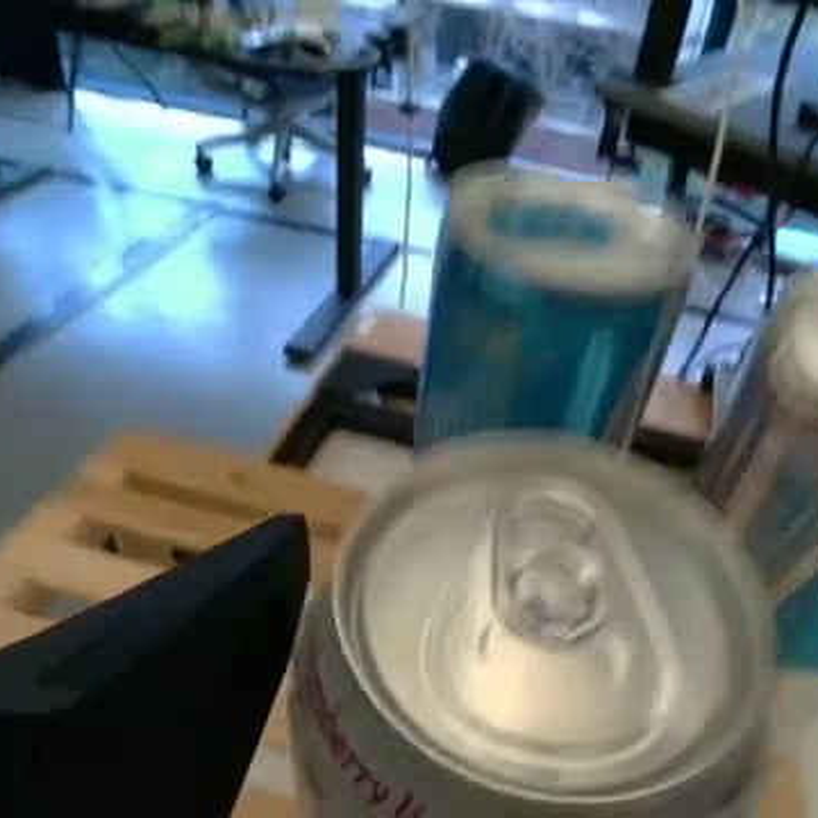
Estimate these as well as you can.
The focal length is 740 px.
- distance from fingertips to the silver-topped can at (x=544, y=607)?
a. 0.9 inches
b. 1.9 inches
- a
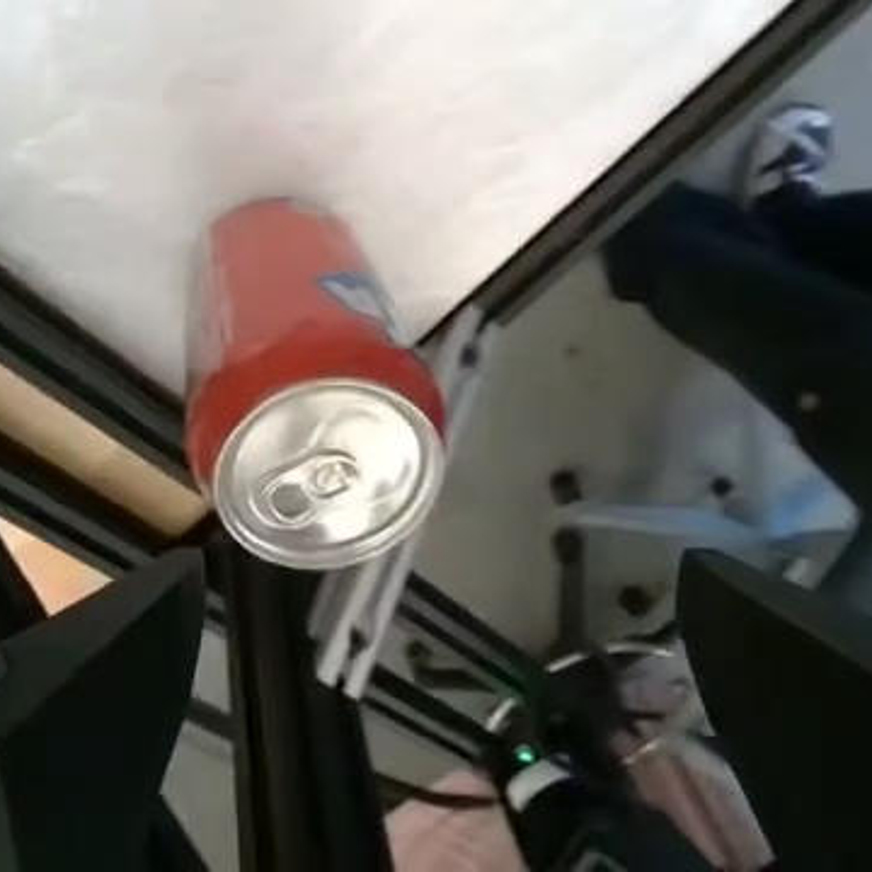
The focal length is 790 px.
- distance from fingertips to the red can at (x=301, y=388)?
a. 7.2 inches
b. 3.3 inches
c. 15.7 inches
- b
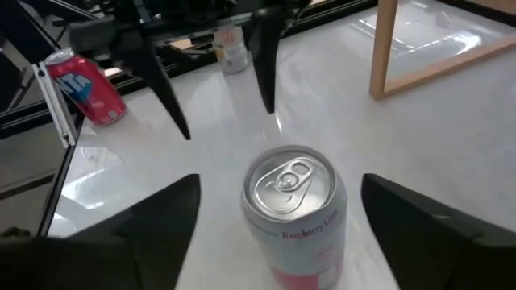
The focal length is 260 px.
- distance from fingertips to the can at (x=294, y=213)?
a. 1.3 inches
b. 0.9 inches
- a
